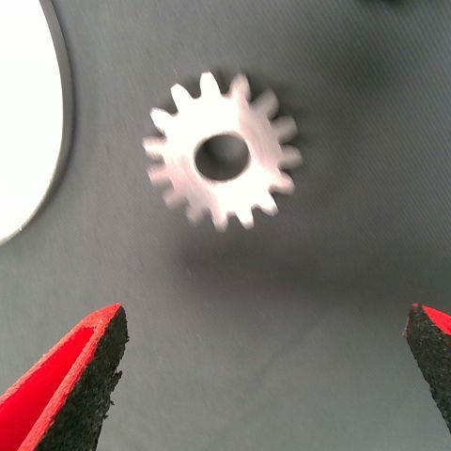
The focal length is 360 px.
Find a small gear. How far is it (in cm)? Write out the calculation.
Location: (212, 115)
Opposite edges: (211, 73), (231, 214)
Size in the image = √((231 - 211)² + (214 - 73)²) = 142 px
Real size ≈ 4.2 cm
Distance = focal length · real size / size in the image = 360 · 4.2 / 142 = 10.6 cm
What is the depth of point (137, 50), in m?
0.104
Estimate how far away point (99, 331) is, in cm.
8.1
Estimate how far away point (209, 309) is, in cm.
15.0
